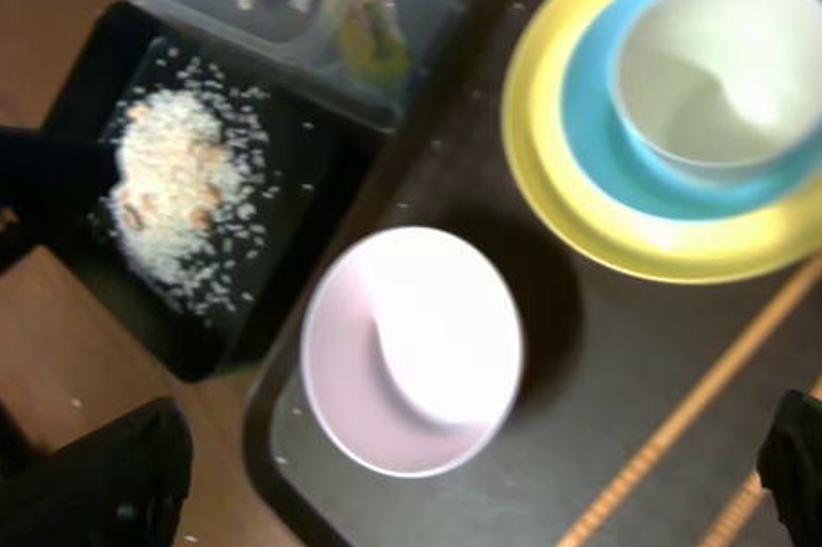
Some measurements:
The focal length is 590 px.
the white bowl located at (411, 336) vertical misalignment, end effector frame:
12.0 cm down
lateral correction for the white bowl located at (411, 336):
left
